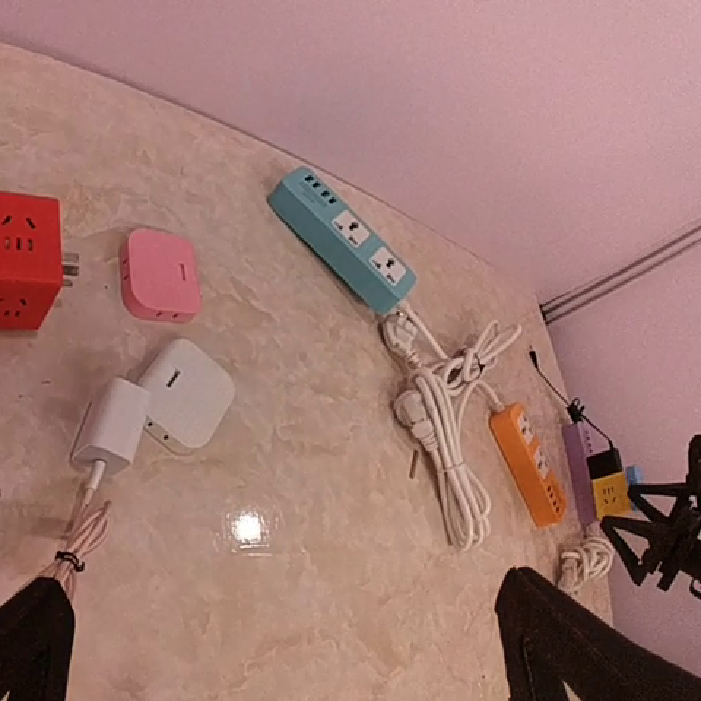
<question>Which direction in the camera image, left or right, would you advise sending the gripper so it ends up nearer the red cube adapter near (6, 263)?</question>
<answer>left</answer>
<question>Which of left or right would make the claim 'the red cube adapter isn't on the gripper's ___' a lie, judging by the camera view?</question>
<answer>left</answer>
